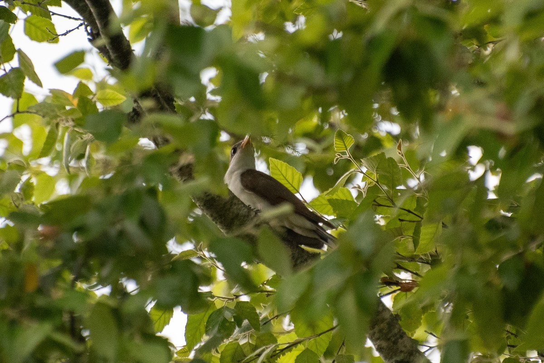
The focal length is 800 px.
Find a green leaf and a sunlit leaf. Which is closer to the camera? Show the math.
Green leaf: at (234, 259), depth ≈ 89.9 cm
Sunlit leaf: at (28, 67), depth ≈ 122.0 cm
Depths: 89.9 < 122.0
Closer: green leaf
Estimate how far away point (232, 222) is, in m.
1.237
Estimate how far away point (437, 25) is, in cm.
85.6
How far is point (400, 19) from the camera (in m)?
0.864
